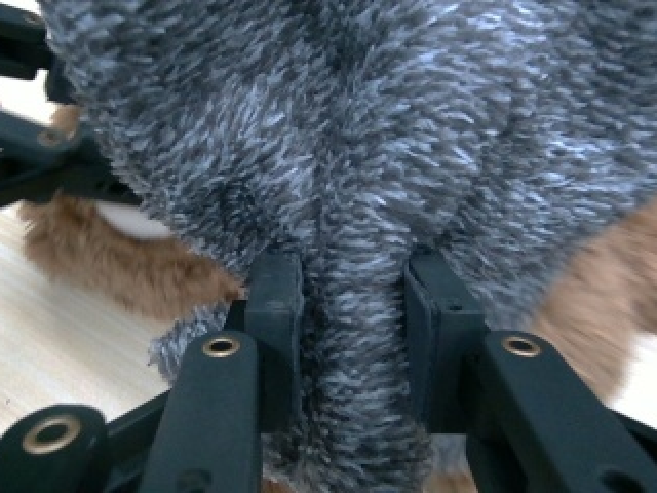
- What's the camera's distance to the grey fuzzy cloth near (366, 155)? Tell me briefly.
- Roughly 0.09 meters from the viewpoint.
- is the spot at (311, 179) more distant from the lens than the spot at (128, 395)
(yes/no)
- no
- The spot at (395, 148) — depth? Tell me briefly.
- 0.09 meters.
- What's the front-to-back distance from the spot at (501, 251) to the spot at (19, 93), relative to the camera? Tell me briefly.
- Estimated 0.18 meters.
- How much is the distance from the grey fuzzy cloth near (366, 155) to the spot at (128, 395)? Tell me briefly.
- Just about 0.18 meters.
